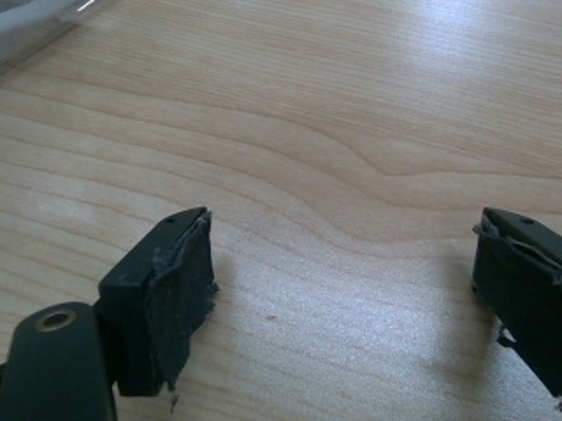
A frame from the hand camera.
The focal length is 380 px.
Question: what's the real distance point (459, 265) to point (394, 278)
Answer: They're about 2.0 centimeters apart.

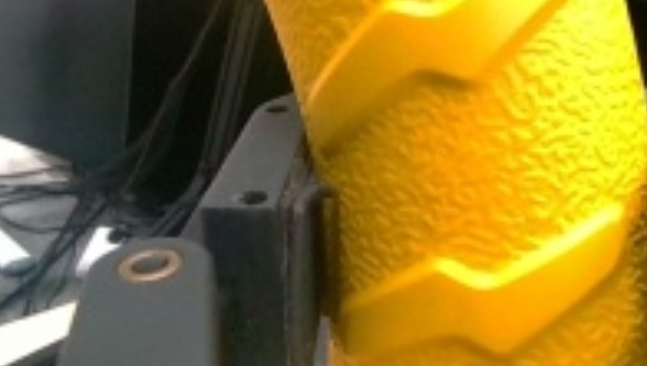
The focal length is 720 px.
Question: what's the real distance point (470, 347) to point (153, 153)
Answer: They're about 180.0 centimeters apart.

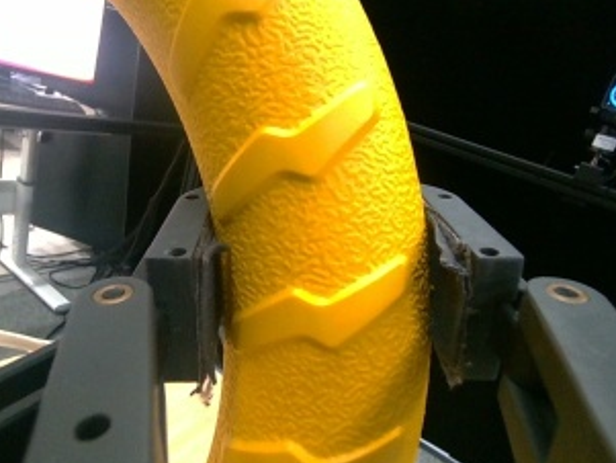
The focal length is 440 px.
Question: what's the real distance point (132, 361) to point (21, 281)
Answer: They're about 201.4 centimeters apart.

